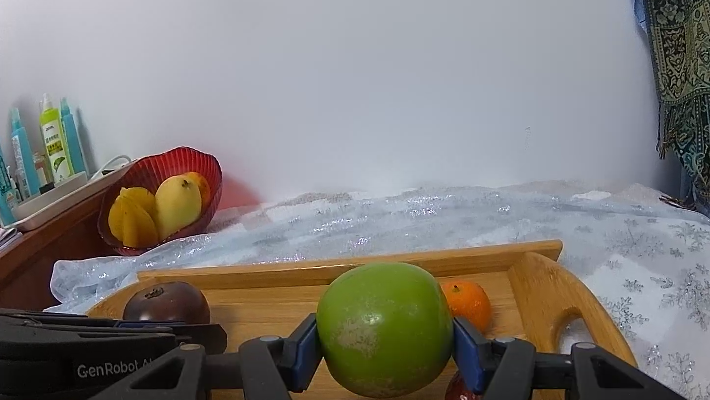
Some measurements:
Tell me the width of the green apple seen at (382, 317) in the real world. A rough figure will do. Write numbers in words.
Forty-six millimetres.

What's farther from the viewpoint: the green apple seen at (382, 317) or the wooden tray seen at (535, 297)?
The wooden tray.

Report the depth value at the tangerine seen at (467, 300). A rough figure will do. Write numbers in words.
One hundred ninety-five millimetres.

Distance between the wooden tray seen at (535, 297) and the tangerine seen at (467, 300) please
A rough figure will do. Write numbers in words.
Forty-nine millimetres.

